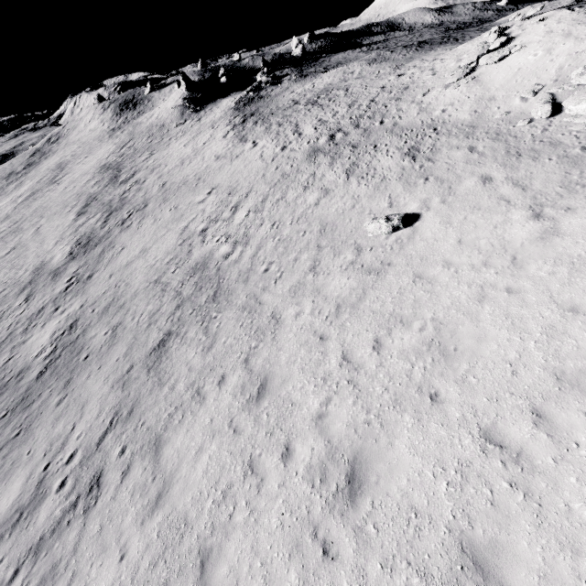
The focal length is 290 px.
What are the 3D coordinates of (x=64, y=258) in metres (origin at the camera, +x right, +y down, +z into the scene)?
(-19.52, -2.93, 25.03)

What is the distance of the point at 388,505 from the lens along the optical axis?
20.4 ft

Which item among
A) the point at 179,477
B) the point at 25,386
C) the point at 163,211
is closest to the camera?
the point at 179,477

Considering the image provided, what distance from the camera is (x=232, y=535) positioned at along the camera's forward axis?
7168 millimetres

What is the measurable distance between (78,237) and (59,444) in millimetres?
22083

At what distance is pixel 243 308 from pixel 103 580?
31.5 ft

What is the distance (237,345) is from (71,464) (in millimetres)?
7289

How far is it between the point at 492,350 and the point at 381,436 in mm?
3673

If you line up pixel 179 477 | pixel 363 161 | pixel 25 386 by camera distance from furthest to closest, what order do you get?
pixel 363 161
pixel 25 386
pixel 179 477

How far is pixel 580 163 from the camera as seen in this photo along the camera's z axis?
1112cm

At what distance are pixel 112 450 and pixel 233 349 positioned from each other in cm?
557

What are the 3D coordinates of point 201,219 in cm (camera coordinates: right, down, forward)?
(-693, -561, 2230)

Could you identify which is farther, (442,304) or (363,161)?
(363,161)

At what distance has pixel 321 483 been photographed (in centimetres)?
712

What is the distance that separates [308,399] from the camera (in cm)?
898

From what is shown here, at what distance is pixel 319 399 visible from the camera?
8.82 metres

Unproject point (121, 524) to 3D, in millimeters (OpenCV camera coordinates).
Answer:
(-5031, 6775, 8586)

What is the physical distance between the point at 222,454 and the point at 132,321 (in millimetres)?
10702

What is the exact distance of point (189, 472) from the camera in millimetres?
8953

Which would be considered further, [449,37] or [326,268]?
[449,37]

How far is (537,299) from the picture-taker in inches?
320

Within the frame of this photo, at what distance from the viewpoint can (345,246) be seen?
14039 mm

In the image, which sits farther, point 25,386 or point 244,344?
point 25,386
